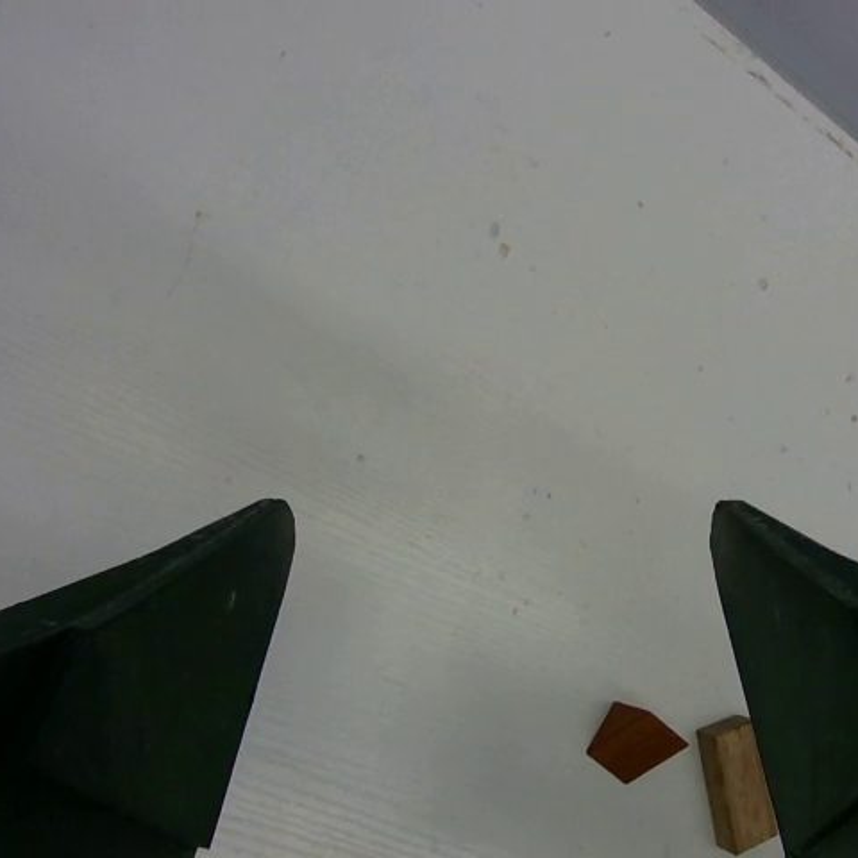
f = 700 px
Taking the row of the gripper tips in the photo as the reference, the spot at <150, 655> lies below it.
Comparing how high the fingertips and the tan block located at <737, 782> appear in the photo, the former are higher.
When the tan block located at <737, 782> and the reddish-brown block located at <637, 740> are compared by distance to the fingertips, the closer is the reddish-brown block.
